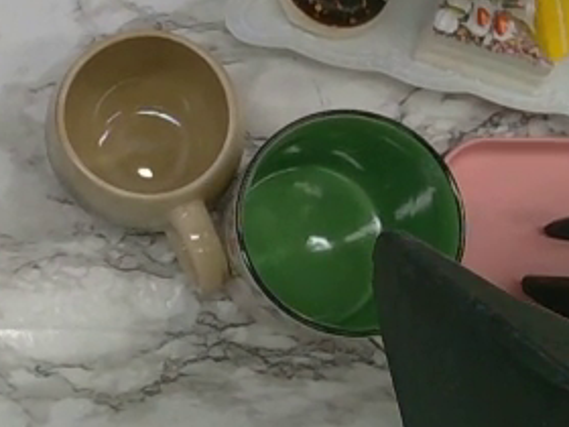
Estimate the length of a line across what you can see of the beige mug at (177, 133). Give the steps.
Real size ≈ 8.9 cm
Edges: (114, 220), (223, 70)
Size in pixels = sqrt((223 - 114)^2 + (220 - 70)^2) = 185 px
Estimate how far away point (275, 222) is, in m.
0.44
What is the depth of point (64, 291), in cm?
44.7
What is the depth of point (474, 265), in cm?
45.7
